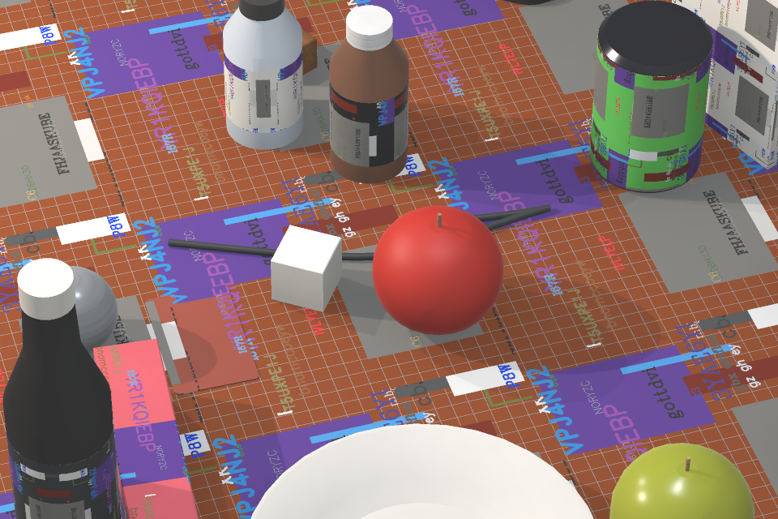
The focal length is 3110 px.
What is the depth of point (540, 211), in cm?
203.2
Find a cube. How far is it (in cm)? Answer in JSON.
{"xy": [306, 268], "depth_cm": 194.7}
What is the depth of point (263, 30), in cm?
201.9
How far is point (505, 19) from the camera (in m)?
2.18
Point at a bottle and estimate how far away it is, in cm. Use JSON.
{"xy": [58, 408], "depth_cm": 169.6}
